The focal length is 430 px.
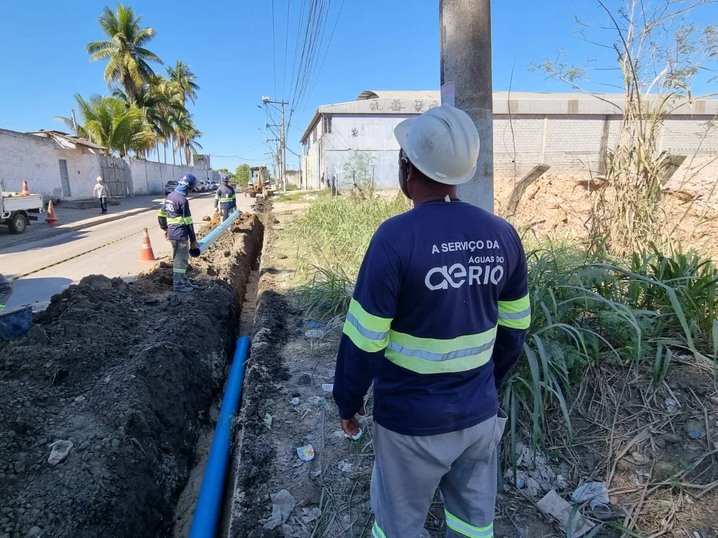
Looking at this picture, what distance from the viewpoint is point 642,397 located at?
2.46 metres

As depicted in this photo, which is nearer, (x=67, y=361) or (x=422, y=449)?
(x=422, y=449)

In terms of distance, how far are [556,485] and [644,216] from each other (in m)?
2.86

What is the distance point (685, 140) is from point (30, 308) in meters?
25.6

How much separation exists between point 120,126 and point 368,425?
2823cm

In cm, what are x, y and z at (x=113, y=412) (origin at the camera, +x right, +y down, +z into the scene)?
(-160, 94, 269)

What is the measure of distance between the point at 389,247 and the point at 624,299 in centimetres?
227

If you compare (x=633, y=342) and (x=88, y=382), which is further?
(x=88, y=382)

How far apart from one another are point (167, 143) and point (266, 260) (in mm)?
39511

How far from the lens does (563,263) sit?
137 inches

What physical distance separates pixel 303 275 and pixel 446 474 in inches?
179

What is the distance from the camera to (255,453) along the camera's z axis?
8.17ft

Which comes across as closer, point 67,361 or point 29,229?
point 67,361

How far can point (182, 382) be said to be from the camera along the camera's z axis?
345 cm

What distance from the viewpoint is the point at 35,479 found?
2.14m

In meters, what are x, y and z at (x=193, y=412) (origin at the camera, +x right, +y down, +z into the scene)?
(-1.35, 1.17, 3.42)

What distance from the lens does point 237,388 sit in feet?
11.7

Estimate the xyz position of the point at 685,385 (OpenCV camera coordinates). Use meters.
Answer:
(1.70, 0.62, 2.47)

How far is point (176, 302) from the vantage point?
4.99m

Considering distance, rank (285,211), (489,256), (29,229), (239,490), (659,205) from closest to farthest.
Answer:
1. (489,256)
2. (239,490)
3. (659,205)
4. (29,229)
5. (285,211)

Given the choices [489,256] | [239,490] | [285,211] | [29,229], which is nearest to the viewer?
[489,256]

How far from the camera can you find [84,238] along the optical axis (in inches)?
454

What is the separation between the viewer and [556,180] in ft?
32.5
